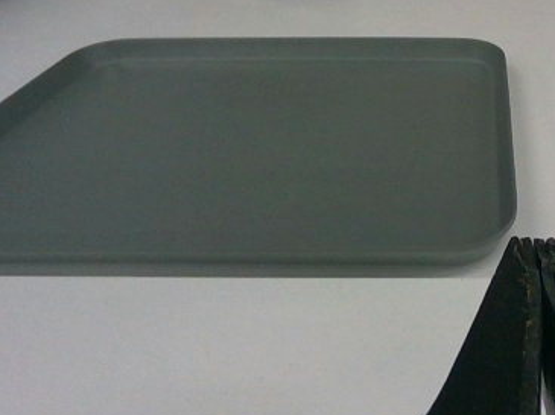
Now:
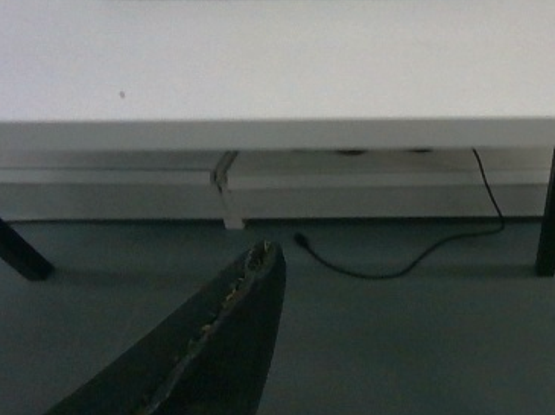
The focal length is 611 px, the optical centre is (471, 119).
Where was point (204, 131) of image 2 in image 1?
out of view
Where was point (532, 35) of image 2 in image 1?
out of view
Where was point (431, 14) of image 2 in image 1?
[398, 324]
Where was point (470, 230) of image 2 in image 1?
hidden
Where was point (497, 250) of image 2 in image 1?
hidden
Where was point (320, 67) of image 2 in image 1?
out of view
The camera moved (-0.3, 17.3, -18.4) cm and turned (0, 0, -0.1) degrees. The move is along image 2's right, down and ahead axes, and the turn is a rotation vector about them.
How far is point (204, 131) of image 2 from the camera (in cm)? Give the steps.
Match in image 1: out of view, so can't triangulate
Depth by eye ≈ 32.9 cm
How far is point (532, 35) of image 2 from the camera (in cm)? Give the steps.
Match in image 1: out of view, so can't triangulate
Depth by eye ≈ 42.7 cm
